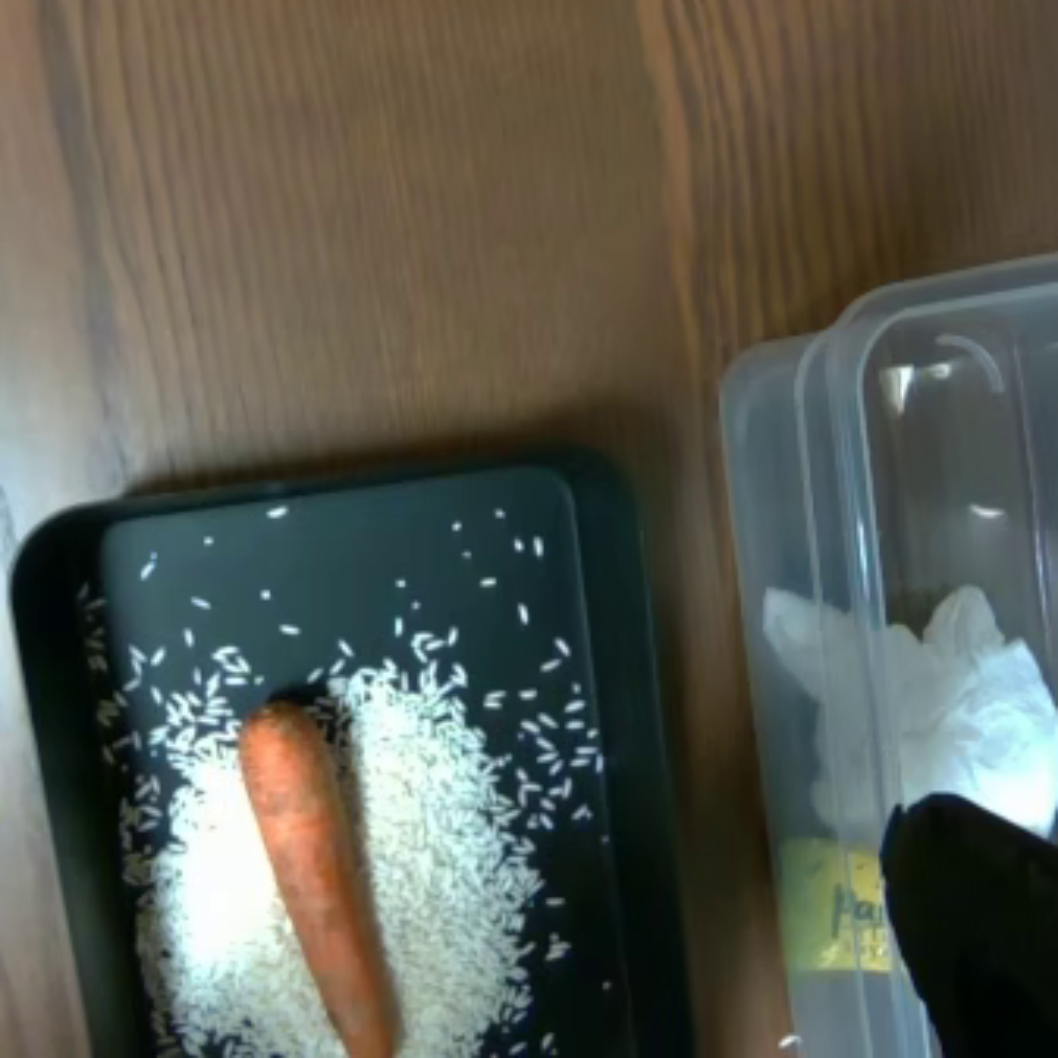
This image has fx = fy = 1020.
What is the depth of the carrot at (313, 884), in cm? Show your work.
Real span ≈ 2.4 cm
Endpoints: (283, 894), (355, 872)
Span in the image = √((355 - 283)² + (894 - 872)²) = 75 px
Distance from the camera = focal length · real span / span in the image = 1020 · 2.4 / 75 = 32.6 cm
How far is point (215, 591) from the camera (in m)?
0.334
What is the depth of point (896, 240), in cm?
35.4
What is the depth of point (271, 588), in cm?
33.7
